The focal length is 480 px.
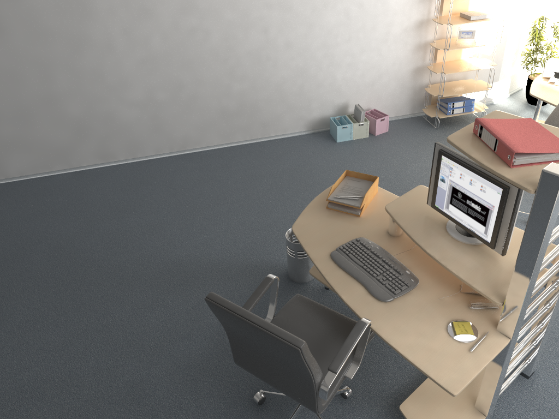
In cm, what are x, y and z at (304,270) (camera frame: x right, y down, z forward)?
(18, 44, 348)

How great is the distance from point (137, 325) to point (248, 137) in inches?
107

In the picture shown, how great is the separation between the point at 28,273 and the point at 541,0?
20.0 feet

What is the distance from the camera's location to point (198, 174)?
4941 millimetres

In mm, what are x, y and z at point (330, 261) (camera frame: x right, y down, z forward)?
(276, 282, 2618)

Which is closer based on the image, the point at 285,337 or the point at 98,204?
the point at 285,337

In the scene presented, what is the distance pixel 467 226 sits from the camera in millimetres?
2402

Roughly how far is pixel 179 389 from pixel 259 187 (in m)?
2.23

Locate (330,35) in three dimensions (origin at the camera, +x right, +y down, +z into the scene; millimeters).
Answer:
(527, -1800, 4996)

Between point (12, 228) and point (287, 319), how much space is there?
10.1 feet

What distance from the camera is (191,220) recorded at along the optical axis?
4284mm

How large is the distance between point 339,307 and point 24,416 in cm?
203

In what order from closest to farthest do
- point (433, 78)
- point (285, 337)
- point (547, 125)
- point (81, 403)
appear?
1. point (285, 337)
2. point (547, 125)
3. point (81, 403)
4. point (433, 78)

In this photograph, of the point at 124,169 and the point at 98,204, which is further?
the point at 124,169

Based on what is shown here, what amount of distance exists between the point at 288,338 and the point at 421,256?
1104 mm

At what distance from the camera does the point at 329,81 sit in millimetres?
5275

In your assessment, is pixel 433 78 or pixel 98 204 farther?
pixel 433 78

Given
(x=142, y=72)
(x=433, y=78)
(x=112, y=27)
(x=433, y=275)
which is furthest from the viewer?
(x=433, y=78)

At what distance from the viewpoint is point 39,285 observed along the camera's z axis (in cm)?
371

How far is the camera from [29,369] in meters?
3.06

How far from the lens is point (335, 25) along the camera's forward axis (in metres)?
4.96

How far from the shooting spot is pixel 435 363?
6.72ft

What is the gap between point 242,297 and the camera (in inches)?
136
